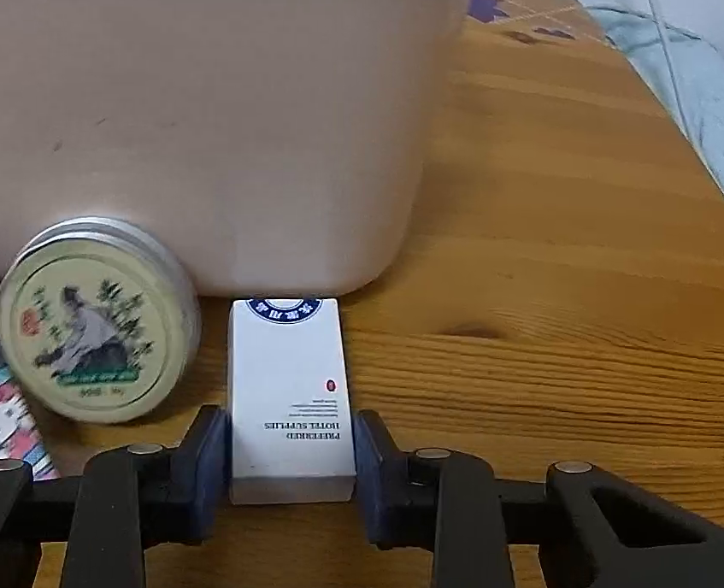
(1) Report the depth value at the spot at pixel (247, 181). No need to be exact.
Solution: 16 cm.
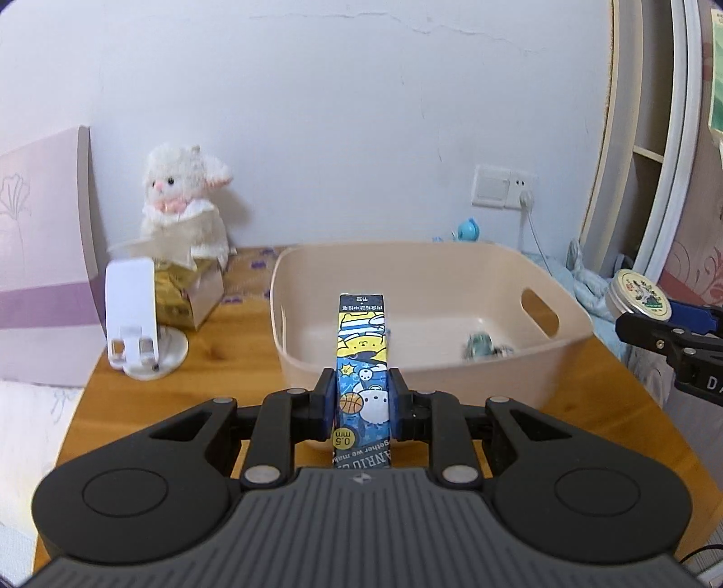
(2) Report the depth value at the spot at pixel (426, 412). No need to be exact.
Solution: 10 cm.
